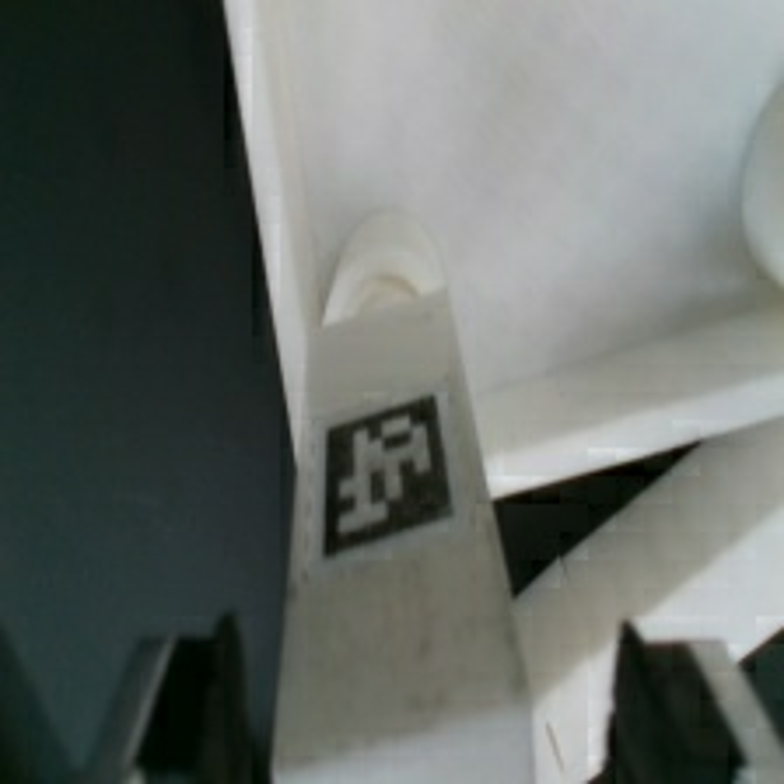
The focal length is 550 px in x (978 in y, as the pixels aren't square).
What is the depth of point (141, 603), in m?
0.184
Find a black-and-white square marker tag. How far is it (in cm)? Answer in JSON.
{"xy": [386, 474], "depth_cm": 9.1}
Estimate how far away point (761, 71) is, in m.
0.147
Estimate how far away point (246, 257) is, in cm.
16.1
